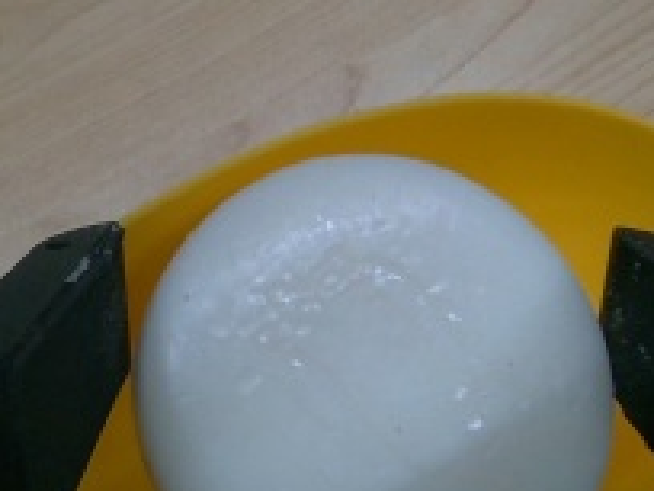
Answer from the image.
Camera-to-white ball at pixel (370,383) range? 7.3 cm
Camera-to-point (578,357) range? 7.7 cm
Camera-to-point (296,258) range? 7.7 cm
Camera-to-point (591,139) range? 11.0 cm
Camera-to-point (200,354) range? 7.4 cm
Camera-to-point (91,194) range? 16.1 cm
So how far away from us is point (421,75) in this picture? 18.1 cm
Say the depth of point (65,219). 15.8 cm
